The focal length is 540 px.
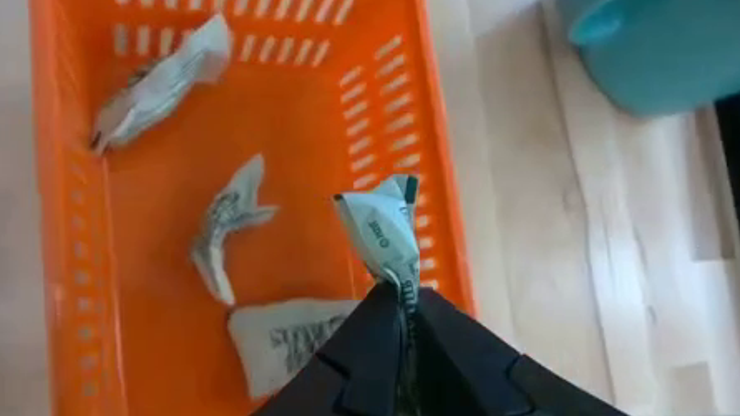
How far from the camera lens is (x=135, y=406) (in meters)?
0.165

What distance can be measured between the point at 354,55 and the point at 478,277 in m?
0.107

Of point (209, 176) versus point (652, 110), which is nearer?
point (209, 176)

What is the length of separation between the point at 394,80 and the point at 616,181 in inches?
6.28

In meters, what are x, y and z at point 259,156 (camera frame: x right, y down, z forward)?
(-0.040, -0.018, 0.196)

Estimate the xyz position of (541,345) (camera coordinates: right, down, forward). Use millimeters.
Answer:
(77, 62, 243)

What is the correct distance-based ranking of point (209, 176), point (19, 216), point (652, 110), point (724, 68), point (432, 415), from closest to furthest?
point (432, 415)
point (19, 216)
point (209, 176)
point (724, 68)
point (652, 110)

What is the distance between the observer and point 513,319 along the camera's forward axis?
239 mm

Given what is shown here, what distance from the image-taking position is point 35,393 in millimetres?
157

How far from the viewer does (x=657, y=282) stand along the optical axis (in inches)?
11.22

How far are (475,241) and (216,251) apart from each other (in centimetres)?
11.5

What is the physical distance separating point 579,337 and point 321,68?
17.0 centimetres

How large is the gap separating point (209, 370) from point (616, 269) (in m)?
0.204

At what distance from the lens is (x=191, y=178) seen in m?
0.189

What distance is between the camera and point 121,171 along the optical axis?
179 mm

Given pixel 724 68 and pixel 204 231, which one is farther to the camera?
pixel 724 68

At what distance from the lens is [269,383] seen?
173mm

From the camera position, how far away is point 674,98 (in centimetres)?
27.9

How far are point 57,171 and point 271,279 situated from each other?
8.6 centimetres

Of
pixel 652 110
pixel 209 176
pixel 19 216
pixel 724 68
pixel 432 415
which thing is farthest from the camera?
pixel 652 110

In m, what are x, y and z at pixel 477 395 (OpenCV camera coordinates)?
(0.013, 0.023, 0.065)

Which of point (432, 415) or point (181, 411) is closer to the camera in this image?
point (432, 415)

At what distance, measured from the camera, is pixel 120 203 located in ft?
0.581
